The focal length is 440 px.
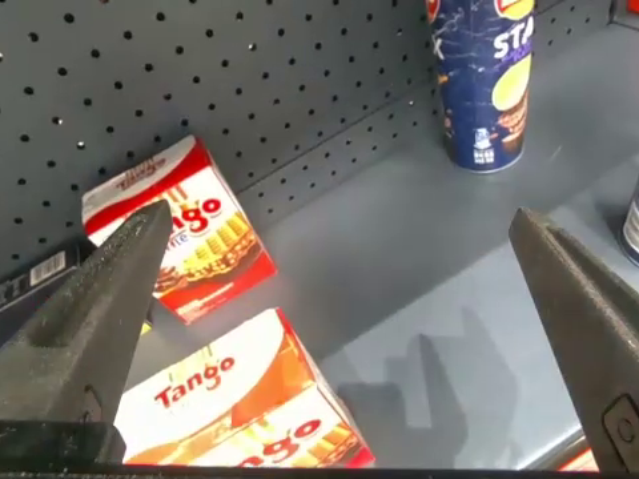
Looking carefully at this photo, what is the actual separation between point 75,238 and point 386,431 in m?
0.289

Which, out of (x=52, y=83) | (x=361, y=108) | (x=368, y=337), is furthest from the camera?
(x=361, y=108)

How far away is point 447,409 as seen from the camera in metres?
0.292

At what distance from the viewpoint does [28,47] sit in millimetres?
263

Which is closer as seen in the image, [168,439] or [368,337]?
[168,439]

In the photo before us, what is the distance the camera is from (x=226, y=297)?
0.393 m

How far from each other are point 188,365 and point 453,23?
0.282 metres

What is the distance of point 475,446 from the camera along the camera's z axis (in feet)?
0.901

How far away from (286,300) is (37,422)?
0.320 metres

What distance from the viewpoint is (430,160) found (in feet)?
1.434

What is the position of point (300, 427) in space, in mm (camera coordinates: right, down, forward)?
(-9, 85, 196)

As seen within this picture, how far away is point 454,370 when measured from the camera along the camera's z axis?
307 millimetres

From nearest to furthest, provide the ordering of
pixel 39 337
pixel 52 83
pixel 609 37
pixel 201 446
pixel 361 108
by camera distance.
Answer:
1. pixel 39 337
2. pixel 201 446
3. pixel 52 83
4. pixel 361 108
5. pixel 609 37

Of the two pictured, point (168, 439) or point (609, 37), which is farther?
point (609, 37)

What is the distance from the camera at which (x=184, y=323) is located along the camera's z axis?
0.393 metres

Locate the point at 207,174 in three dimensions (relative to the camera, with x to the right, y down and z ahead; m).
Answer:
(-0.079, -0.045, 0.306)

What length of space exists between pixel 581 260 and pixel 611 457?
0.040m

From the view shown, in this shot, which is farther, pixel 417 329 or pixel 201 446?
pixel 417 329

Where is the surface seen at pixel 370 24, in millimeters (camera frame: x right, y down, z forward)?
(42, -176, 362)

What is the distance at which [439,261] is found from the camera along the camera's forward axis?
0.363 metres

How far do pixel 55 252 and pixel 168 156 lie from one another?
0.138 m

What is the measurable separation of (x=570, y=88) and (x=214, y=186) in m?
0.374

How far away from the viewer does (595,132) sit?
40.4cm
